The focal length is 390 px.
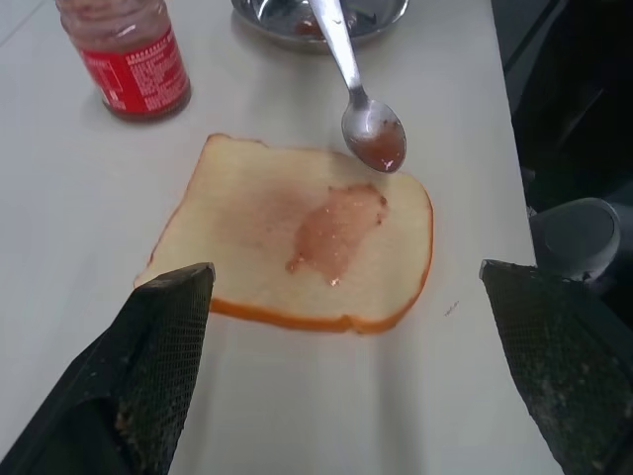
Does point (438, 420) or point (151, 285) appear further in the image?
point (438, 420)

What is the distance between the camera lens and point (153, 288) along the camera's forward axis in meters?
0.08

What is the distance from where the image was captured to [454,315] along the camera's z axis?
0.598 feet

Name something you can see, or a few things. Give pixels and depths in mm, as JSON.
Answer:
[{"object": "steel dish", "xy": [290, 18], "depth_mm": 310}, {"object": "jam jar", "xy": [128, 55], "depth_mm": 215}]

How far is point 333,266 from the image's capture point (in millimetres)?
187

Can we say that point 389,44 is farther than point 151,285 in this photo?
Yes

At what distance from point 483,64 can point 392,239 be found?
0.18 metres

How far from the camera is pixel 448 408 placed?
16.0 centimetres

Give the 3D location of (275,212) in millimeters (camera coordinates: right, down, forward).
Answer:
(-21, -14, 199)

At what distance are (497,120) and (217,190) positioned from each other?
18.8 centimetres

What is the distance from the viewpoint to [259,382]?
16.5 cm

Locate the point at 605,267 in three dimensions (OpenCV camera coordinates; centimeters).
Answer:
(27.3, 2.6, 36.3)

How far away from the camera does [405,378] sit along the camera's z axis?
16.7cm

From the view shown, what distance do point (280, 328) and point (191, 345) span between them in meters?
0.10

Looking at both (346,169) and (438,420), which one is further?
(346,169)

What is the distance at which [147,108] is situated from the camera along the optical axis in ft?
0.80

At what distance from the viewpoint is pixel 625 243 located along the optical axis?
1.175 feet

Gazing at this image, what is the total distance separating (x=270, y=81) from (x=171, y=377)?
0.801 ft
